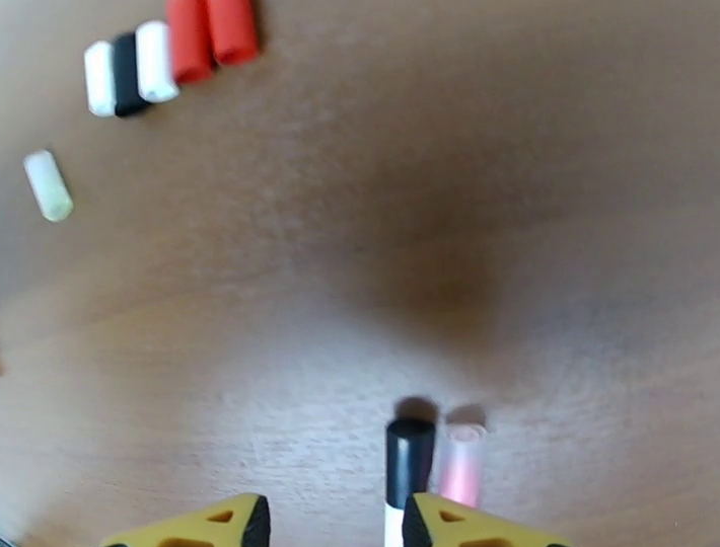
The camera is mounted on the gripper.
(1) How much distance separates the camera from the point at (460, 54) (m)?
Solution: 0.123
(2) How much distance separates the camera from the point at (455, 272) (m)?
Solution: 0.134
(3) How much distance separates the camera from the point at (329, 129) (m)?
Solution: 0.137
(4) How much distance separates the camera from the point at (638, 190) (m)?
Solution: 0.115
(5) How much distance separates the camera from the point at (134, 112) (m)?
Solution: 0.150
